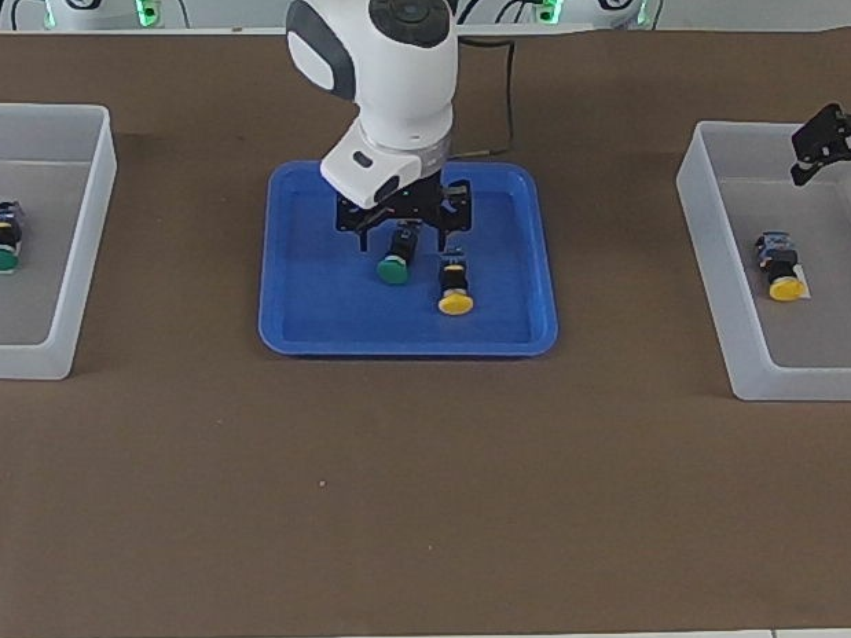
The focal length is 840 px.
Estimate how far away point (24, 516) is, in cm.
83.7
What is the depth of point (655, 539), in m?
0.836
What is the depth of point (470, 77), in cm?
120.4
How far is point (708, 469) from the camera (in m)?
0.877
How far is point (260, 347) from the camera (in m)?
0.945
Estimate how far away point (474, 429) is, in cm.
89.8
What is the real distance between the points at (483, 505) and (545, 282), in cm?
26.6
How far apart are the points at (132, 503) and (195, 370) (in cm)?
15.2
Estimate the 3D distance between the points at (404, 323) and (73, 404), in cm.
37.3
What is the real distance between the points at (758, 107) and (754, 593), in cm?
64.8
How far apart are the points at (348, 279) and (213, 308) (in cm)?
16.1
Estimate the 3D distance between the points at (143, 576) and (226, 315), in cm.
28.5
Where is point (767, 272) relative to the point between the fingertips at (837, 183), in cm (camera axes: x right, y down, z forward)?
0.1, 10.3, 14.5
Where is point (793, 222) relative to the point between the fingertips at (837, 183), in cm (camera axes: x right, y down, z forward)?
6.4, 4.5, 20.7
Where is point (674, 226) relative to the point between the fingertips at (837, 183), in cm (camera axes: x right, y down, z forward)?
-8.9, 5.0, 19.8
